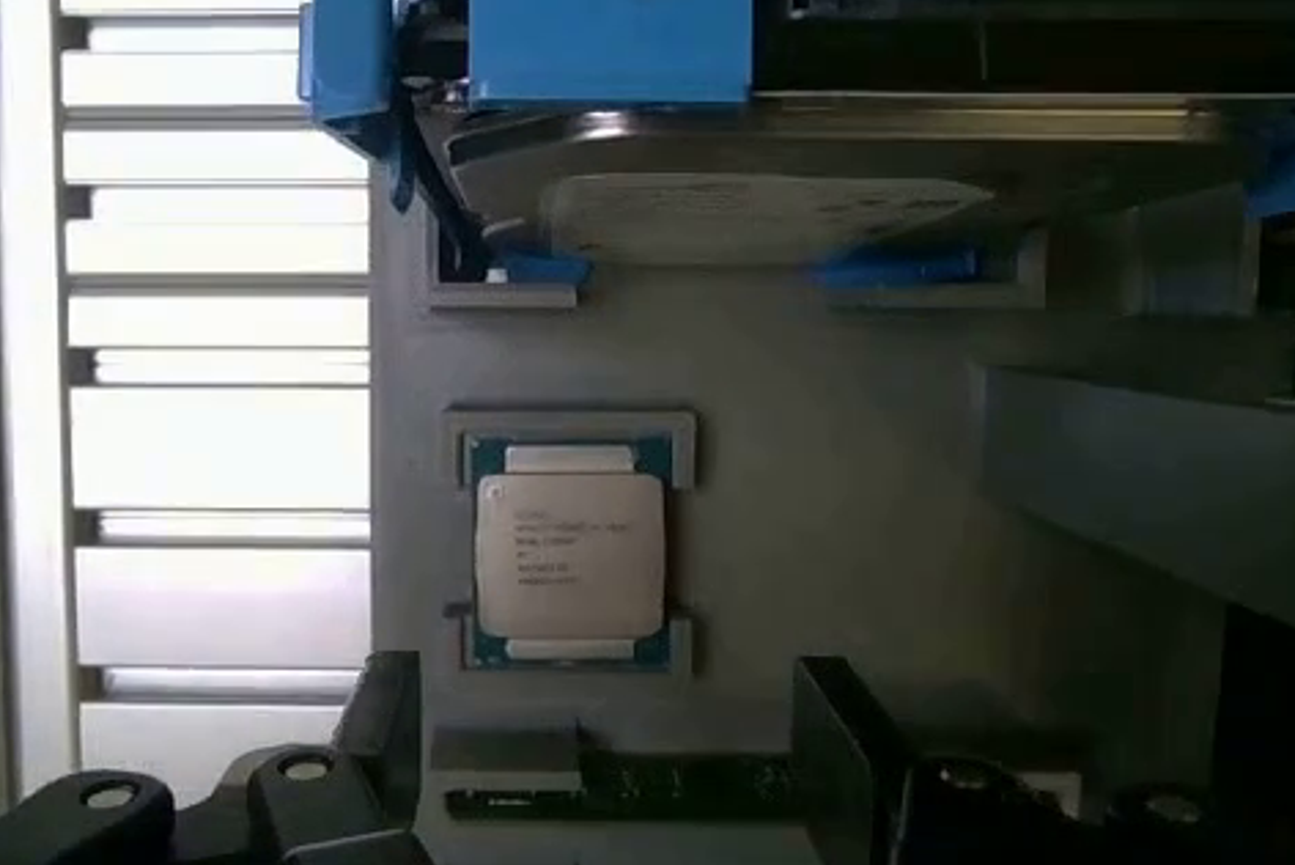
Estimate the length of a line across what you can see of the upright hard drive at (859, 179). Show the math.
Real size ≈ 9.6 cm
Edges: (451, 179), (1227, 179)
Size in pixels = 1227 - 451 = 776 px
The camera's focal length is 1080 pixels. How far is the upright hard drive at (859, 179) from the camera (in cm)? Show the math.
Distance = focal length * real size / size in pixels = 1080 * 9.6 / 776 = 13.4 cm
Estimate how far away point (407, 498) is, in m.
0.26
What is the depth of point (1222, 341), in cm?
24.1
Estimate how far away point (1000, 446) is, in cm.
24.3
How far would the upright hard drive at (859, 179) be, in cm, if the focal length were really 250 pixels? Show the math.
Distance = focal length * real size / size in pixels = 250 * 9.6 / 776 = 3.1 cm
